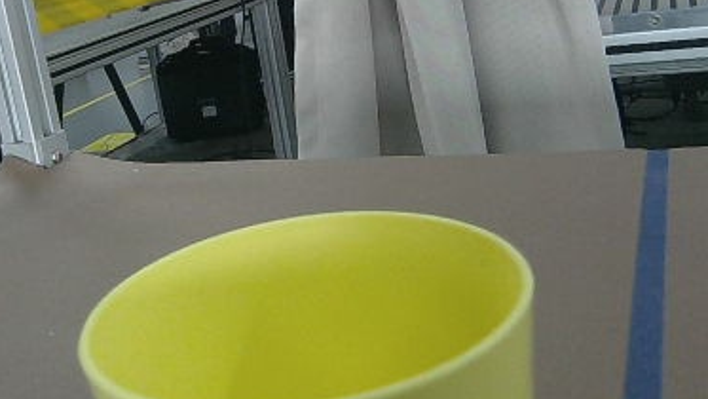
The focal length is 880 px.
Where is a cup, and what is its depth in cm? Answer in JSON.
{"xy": [316, 375], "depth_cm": 18.6}
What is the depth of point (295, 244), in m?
0.186
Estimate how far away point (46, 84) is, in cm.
59.8
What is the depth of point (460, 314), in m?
0.169
